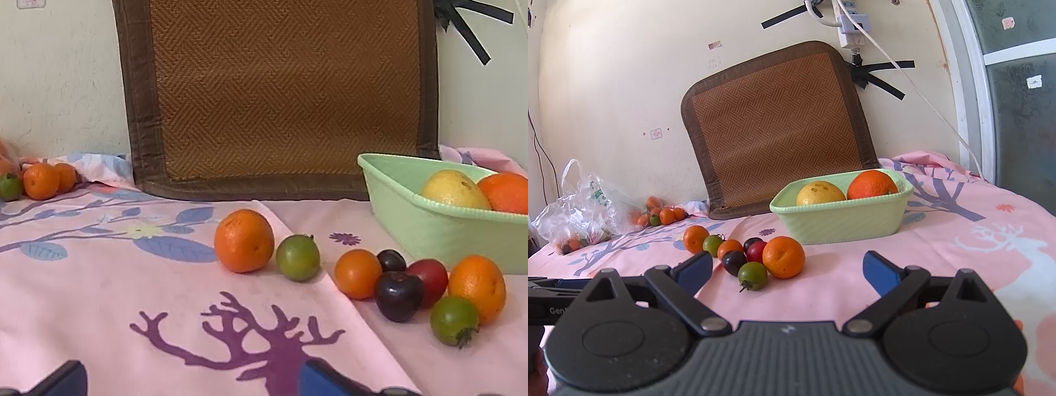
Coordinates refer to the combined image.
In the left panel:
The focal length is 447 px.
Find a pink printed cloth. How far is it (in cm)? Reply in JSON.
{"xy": [68, 307], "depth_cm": 24.4}
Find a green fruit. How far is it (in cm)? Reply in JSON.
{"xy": [298, 257], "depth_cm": 26.9}
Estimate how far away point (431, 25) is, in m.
0.448
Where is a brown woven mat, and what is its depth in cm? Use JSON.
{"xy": [278, 56], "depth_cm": 45.6}
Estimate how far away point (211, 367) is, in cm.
20.5
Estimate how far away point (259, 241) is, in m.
0.274
